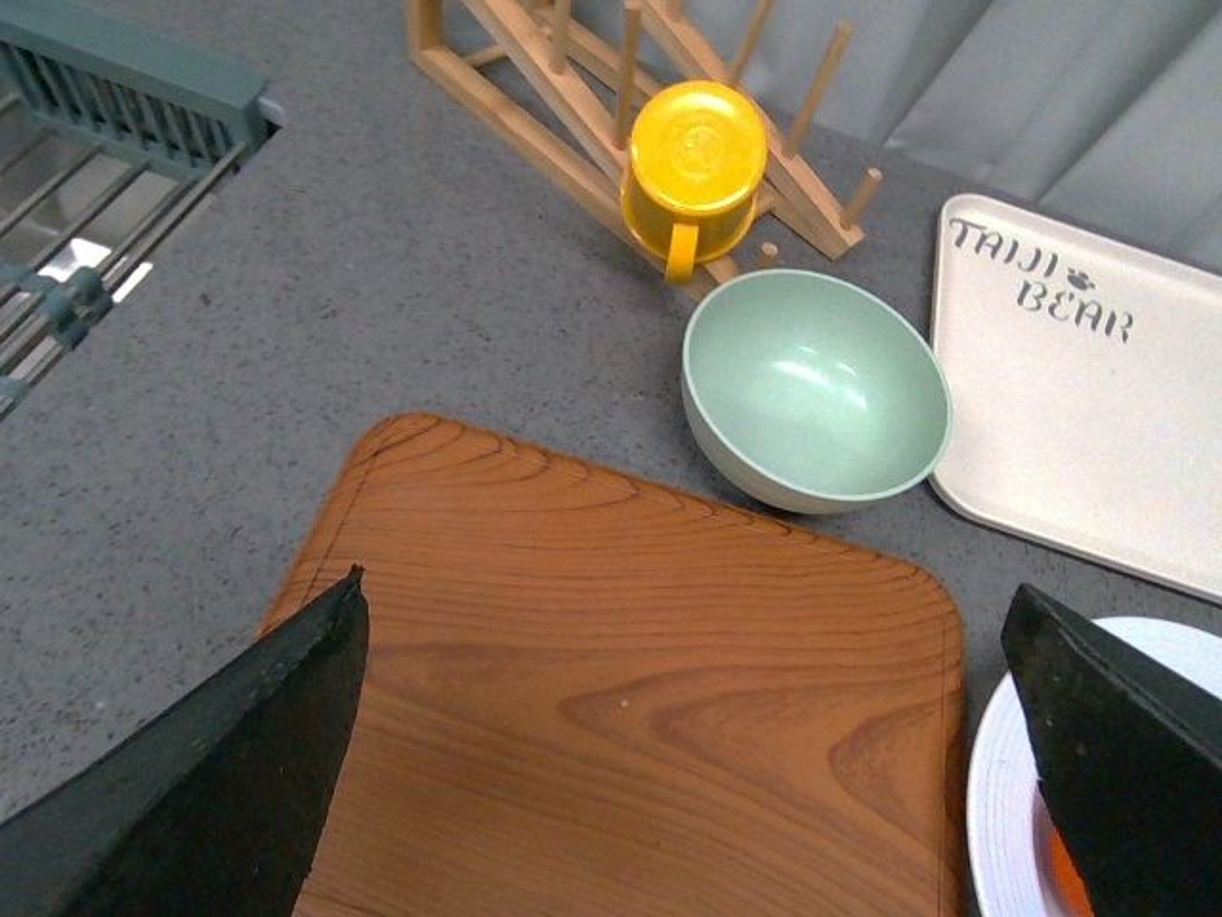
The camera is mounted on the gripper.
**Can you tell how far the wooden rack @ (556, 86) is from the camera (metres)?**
Approximately 0.44 metres.

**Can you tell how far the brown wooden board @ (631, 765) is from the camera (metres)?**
Approximately 0.31 metres.

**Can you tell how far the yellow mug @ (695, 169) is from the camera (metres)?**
Approximately 0.36 metres.

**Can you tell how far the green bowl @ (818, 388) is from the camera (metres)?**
Approximately 0.42 metres.

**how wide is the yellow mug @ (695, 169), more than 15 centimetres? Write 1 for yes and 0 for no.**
0

